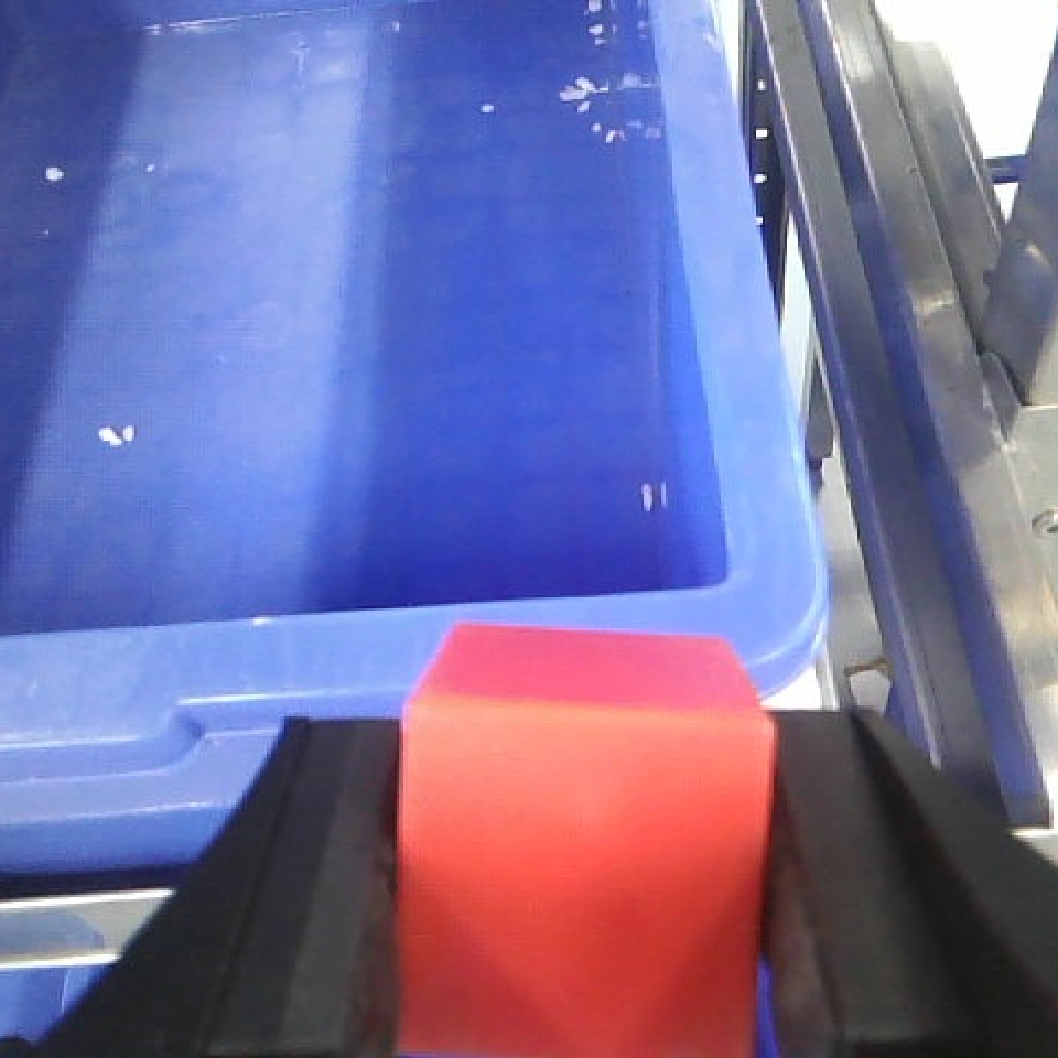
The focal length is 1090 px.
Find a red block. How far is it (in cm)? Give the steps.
Position in the image: (583, 816)
Edge pixels: (396, 838), (766, 849)
Span in pixels = √((766 − 396)² + (849 − 838)²) = 370 px
Physical span ≈ 3.2 cm
Depth = focal length × physical span ÷ span in pixels = 1090 × 3.2 ÷ 370 = 9.4 cm
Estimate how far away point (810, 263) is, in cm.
51.0
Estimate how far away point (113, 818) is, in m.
0.31
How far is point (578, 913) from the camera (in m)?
0.10
